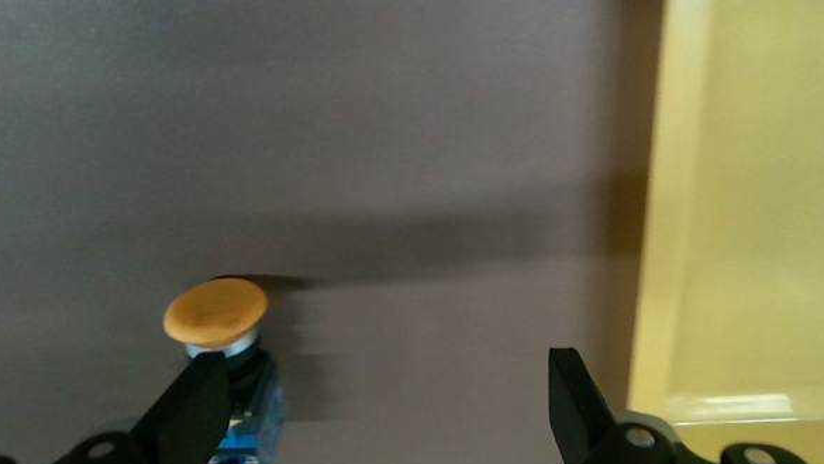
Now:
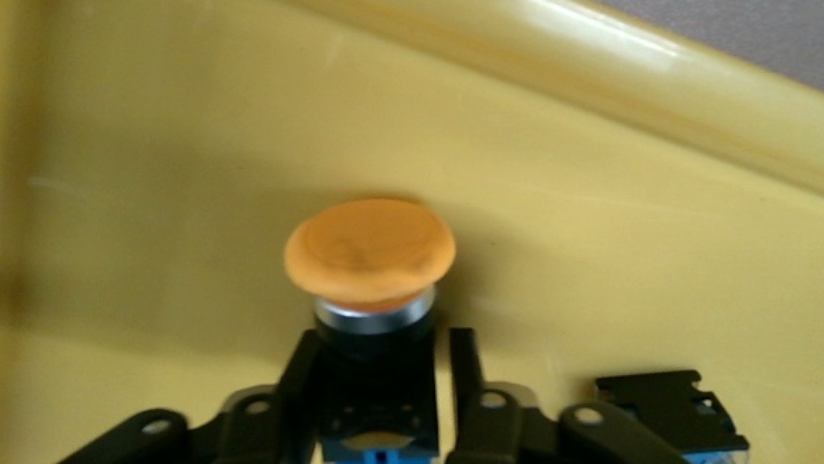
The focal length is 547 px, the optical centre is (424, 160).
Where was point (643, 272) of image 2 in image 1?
out of view
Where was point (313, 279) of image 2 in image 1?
moved
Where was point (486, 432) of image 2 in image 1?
on the gripper
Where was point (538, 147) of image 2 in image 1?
out of view
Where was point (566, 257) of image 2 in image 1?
out of view
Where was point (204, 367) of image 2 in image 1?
[820, 223]
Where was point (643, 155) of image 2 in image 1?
out of view
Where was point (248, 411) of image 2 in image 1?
on the gripper
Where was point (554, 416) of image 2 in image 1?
on the gripper
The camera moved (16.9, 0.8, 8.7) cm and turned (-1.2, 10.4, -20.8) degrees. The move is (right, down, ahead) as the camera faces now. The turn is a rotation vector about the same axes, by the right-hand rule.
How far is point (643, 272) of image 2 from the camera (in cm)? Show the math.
Match in image 1: out of view, so can't triangulate
Estimated depth ≈ 15.4 cm
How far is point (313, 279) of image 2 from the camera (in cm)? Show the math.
Match in image 1: it moved, so can't triangulate
Estimated depth ≈ 11.3 cm
